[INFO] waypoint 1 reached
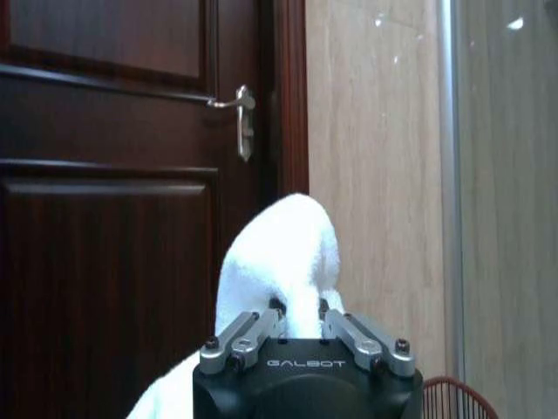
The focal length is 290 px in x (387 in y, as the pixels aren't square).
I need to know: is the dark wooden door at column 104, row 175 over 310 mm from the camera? yes
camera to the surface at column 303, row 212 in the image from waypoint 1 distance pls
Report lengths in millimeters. 222 mm
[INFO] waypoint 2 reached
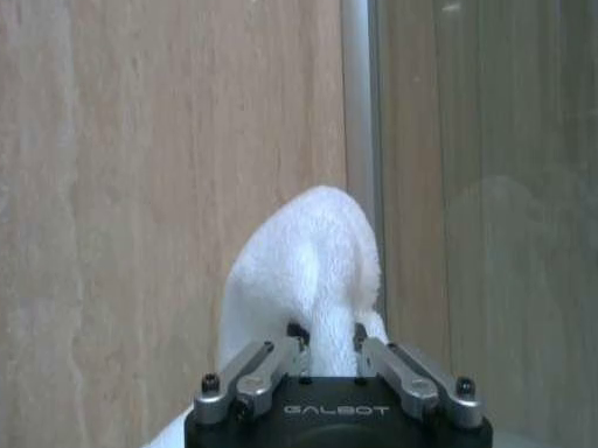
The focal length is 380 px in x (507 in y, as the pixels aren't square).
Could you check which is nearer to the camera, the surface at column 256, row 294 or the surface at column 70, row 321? the surface at column 256, row 294
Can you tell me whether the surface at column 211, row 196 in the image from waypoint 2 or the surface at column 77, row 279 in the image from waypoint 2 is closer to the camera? the surface at column 77, row 279 in the image from waypoint 2
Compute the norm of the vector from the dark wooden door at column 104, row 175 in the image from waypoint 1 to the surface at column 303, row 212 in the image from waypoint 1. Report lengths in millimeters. 570 mm
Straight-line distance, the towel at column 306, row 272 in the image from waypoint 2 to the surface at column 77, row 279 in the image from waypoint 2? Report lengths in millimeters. 171 mm
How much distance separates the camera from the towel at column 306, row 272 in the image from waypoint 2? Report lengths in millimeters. 198 mm
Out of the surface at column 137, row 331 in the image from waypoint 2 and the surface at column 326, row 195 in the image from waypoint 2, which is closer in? the surface at column 326, row 195 in the image from waypoint 2
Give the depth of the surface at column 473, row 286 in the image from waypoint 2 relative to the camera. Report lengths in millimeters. 446 mm
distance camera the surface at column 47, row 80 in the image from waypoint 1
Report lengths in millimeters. 582 mm
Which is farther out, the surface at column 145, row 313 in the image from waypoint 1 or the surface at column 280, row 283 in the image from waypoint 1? the surface at column 145, row 313 in the image from waypoint 1
